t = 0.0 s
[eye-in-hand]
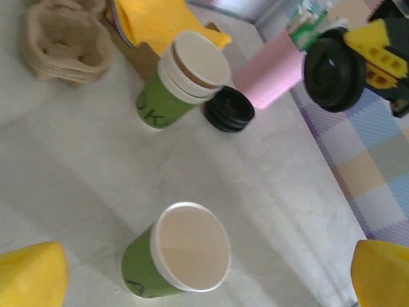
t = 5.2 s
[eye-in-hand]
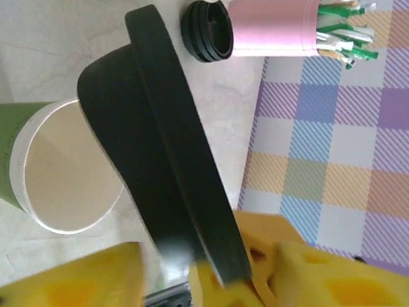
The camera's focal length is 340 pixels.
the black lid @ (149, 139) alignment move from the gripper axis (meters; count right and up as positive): (-0.013, 0.037)
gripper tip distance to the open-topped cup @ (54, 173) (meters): 0.214
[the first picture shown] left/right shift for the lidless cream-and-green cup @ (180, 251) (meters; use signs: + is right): -0.029
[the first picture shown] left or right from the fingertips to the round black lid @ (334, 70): right
